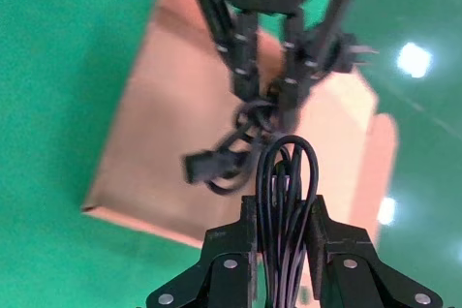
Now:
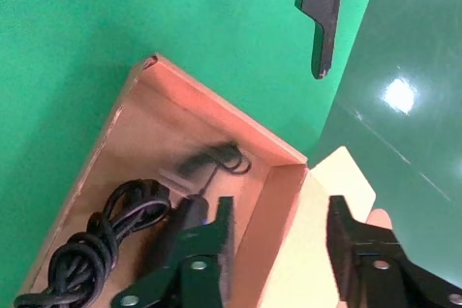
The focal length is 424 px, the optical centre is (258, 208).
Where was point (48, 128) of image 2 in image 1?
[97, 46]
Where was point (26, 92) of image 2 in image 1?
[77, 18]
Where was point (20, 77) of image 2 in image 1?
[72, 7]
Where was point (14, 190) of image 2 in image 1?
[78, 94]
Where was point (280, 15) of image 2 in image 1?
out of view
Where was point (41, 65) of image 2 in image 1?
out of view
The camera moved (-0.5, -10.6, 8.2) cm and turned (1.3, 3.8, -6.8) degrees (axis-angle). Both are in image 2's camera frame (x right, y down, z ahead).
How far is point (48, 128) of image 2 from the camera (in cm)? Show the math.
Match in image 1: (97, 46)
Lens distortion: small
With the camera's turn undone = (97, 46) rotated by (-1.3, -3.8, 6.8) degrees = (86, 33)
Parallax in y = 33 - 128 = -95 px
Pixels from centre = 33 - 208 = -175 px
Depth = (focal length * move down - pixels from centre * move ahead) / parallax = (424 * (-10.6) - (-175) * 8.2) / (-95) = (-4494.4 - (-1435)) / (-95) = -3059.4 / (-95) = 32.2 cm
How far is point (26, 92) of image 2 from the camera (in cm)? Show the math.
Match in image 1: (77, 18)
Lens distortion: small
With the camera's turn undone = (77, 18) rotated by (-1.3, -3.8, 6.8) degrees = (69, 2)
Parallax in y = 2 - 92 = -90 px
Pixels from centre = 2 - 208 = -206 px
Depth = (focal length * move down - pixels from centre * move ahead) / parallax = (424 * (-10.6) - (-206) * 8.2) / (-90) = (-4494.4 - (-1689.2)) / (-90) = -2805.2 / (-90) = 31.2 cm
